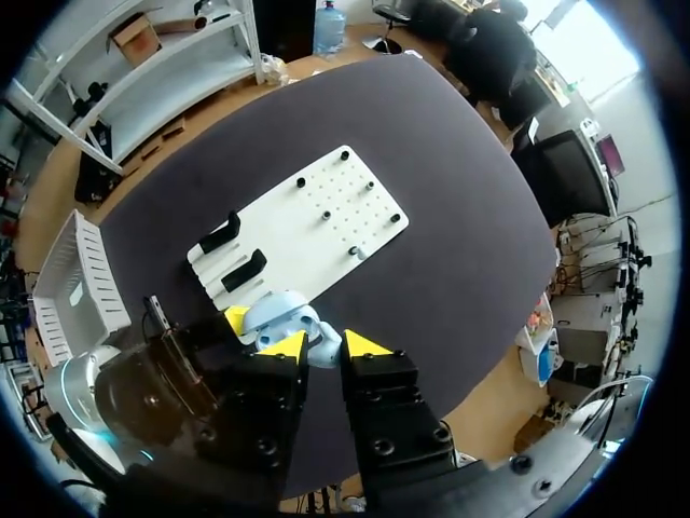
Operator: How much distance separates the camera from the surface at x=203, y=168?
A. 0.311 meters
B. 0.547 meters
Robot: A.
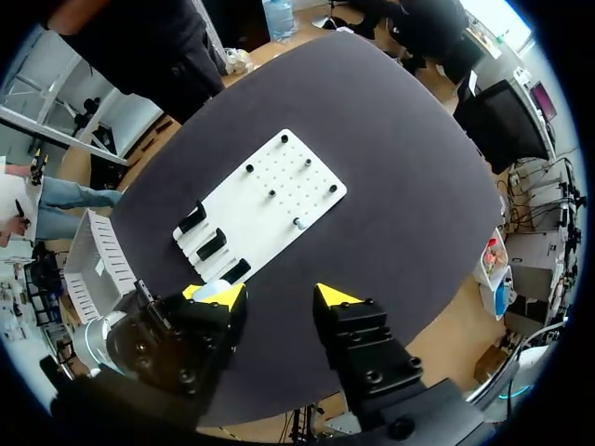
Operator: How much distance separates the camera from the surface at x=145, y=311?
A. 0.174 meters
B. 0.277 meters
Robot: A.
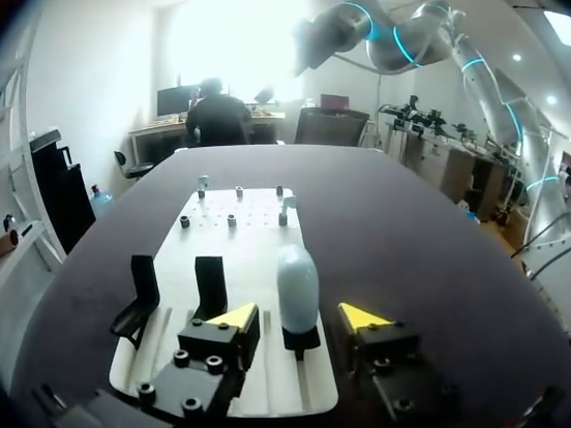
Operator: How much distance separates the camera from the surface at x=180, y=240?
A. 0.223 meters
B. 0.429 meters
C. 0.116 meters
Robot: A.
